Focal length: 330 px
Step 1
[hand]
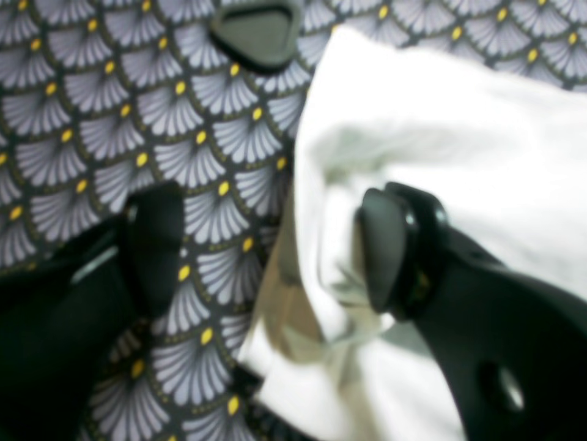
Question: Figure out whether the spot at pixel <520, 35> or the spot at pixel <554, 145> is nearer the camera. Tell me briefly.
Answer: Going with the spot at pixel <554, 145>.

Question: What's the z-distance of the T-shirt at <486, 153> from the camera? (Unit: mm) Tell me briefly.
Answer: Estimated at 138 mm.

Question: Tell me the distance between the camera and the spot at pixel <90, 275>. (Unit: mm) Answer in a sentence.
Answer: The spot at pixel <90, 275> sits about 68 mm away.

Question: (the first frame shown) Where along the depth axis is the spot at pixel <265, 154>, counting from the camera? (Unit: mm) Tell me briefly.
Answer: Roughly 153 mm from the viewpoint.

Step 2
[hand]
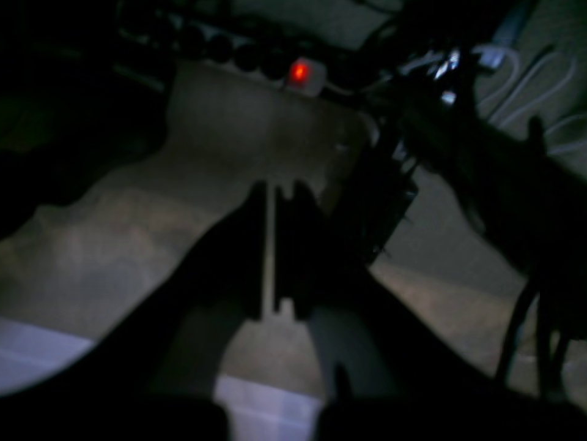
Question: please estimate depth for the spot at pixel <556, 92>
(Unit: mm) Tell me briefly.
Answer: Maybe 231 mm.

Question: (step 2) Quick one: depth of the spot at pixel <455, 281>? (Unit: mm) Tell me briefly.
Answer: 332 mm or so.

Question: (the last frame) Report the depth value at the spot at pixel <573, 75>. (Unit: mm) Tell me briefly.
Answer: Around 226 mm.

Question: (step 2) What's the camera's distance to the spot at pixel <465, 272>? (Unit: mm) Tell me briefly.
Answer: 327 mm.

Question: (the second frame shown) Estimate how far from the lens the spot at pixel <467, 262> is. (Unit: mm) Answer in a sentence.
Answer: I'd say 322 mm.

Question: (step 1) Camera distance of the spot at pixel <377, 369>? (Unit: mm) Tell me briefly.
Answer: Around 120 mm.

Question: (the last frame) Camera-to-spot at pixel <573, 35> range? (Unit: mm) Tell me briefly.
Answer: Depth: 214 mm.

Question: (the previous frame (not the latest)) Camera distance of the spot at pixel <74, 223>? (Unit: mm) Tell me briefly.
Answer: 135 mm.

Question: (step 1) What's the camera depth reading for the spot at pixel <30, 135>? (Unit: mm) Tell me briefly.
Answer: About 143 mm from the camera.

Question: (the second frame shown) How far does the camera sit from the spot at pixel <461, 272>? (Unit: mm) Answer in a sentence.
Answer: It's 327 mm away.

